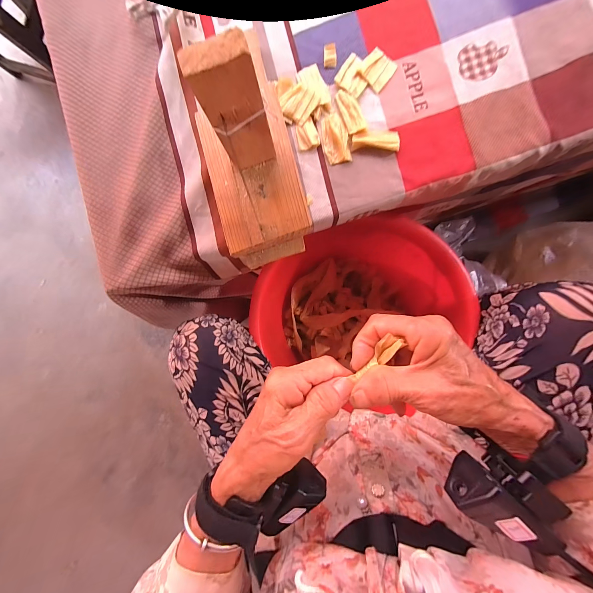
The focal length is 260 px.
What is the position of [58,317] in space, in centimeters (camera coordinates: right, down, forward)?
(-68.1, 6.0, 74.6)

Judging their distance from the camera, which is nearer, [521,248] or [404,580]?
[404,580]

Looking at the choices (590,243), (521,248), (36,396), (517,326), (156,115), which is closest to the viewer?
(517,326)

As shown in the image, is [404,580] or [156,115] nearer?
[404,580]

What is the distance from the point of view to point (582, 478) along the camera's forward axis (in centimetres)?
16.6

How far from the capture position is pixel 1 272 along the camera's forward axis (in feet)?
2.460

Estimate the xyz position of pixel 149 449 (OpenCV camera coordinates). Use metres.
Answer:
(-0.394, 0.411, 0.701)

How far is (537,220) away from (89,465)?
132.0cm

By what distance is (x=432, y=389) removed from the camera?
167 millimetres

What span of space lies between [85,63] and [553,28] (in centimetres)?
53.1

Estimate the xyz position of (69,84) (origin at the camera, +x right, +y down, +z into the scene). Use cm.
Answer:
(-26.5, -24.8, 30.5)

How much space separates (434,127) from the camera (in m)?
0.288

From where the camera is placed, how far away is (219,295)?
1.482 feet

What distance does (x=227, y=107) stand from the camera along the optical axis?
0.188 m

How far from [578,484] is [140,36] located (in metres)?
0.605

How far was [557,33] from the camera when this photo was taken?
0.280m

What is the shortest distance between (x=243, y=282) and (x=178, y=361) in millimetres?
205

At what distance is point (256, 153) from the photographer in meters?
0.245

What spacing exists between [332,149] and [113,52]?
0.980ft

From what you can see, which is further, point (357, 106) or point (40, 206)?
point (40, 206)

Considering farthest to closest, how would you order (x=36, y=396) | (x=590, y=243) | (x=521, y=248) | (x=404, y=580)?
(x=36, y=396)
(x=521, y=248)
(x=590, y=243)
(x=404, y=580)

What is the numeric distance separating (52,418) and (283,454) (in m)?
0.937

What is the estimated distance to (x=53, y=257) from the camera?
0.761 metres
